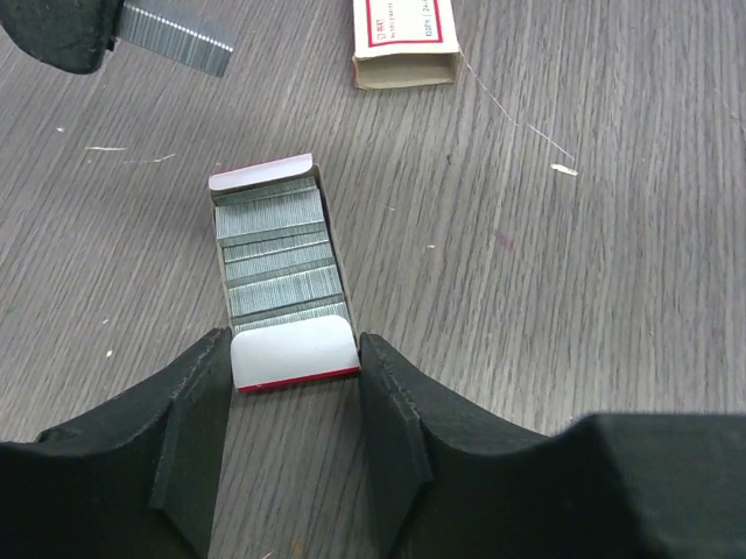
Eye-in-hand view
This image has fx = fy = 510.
distance, fingertips to the staple box @ 408,52 ... 11.1 cm
